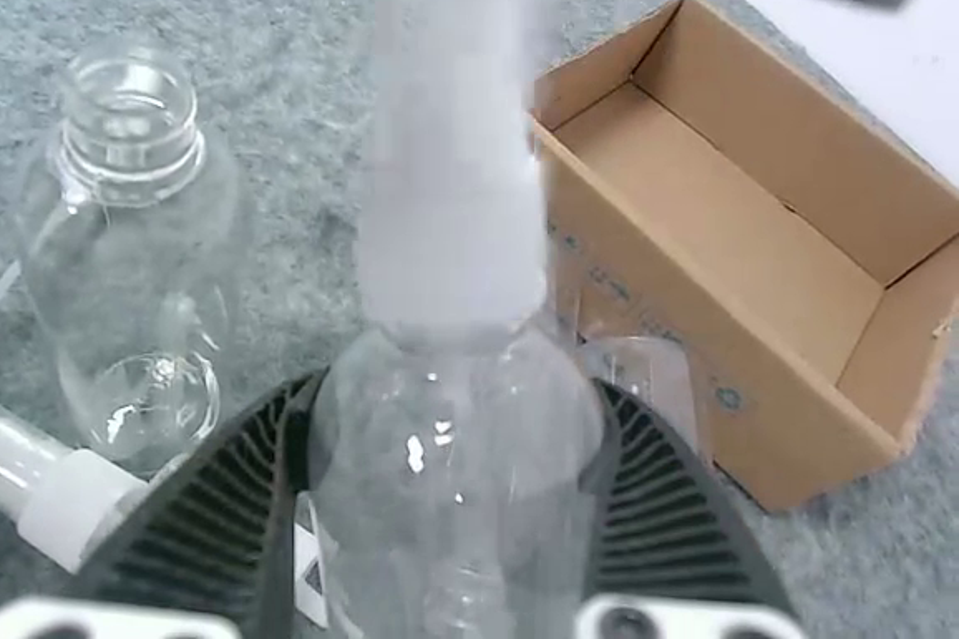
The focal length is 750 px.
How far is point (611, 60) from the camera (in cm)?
30.6
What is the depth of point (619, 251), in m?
0.22
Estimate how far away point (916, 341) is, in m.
0.24
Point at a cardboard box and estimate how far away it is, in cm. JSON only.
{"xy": [745, 241], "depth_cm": 30.4}
